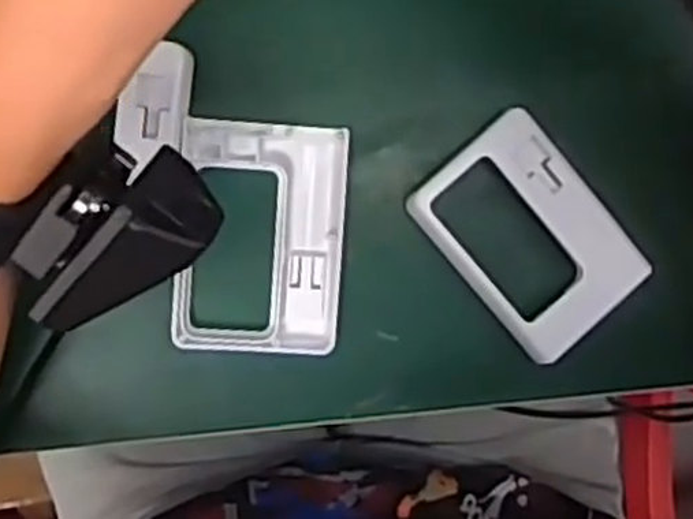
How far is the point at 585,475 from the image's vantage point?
599mm

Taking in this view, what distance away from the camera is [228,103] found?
0.409 meters

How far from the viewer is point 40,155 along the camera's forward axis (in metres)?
0.241

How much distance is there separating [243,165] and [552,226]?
0.436 ft

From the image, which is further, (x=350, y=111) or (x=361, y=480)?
(x=361, y=480)

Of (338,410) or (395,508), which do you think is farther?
(395,508)

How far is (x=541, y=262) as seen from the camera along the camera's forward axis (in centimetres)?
41.7

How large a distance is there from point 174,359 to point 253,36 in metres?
0.144

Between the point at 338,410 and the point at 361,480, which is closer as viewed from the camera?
the point at 338,410

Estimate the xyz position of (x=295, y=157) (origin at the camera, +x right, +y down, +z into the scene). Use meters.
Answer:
(-0.021, -0.042, 0.409)

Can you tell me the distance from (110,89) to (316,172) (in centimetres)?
18.3

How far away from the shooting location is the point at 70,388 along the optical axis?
0.422m

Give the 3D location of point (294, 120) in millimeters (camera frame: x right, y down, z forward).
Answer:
(-22, -58, 414)

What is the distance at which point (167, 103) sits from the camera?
0.390 m

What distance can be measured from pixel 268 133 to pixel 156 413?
5.23 inches

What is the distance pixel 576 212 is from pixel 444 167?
0.060m

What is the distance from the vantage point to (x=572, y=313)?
416mm

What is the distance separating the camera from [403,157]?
420mm

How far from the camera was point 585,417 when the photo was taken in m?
0.599

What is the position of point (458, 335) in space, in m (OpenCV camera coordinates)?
(0.050, 0.034, 0.432)

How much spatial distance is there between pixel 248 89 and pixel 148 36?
7.19 inches
